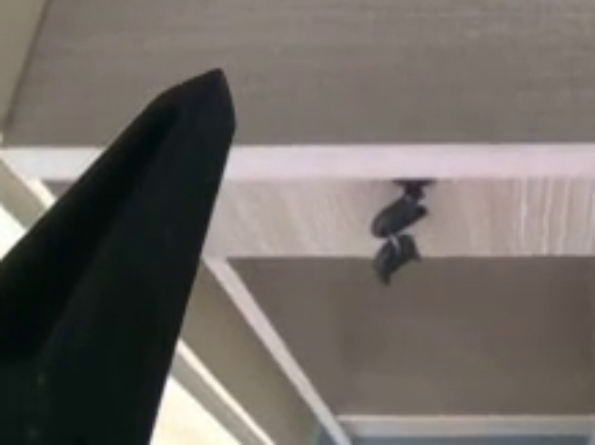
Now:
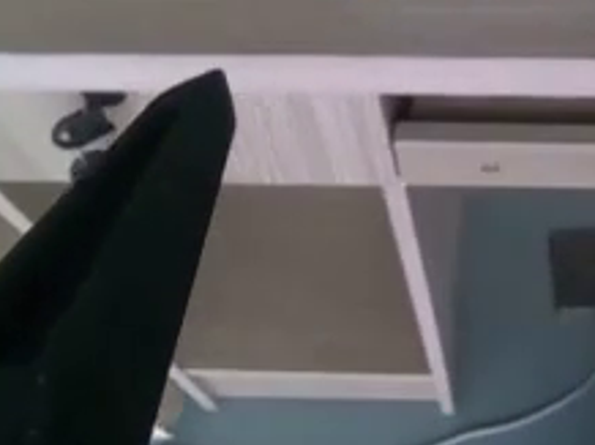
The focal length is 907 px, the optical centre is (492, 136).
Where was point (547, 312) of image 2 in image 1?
out of view
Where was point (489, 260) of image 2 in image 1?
out of view
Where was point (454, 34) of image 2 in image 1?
out of view
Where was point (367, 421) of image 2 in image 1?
out of view
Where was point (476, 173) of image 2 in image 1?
out of view
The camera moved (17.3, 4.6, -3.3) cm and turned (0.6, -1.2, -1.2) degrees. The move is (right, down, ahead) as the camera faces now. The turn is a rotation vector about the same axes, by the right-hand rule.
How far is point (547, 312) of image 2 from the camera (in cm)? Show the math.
Same point in image 1: out of view, so can't triangulate
Estimated depth ≈ 107.8 cm
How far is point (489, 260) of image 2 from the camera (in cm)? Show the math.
Same point in image 1: out of view, so can't triangulate
Estimated depth ≈ 111.7 cm
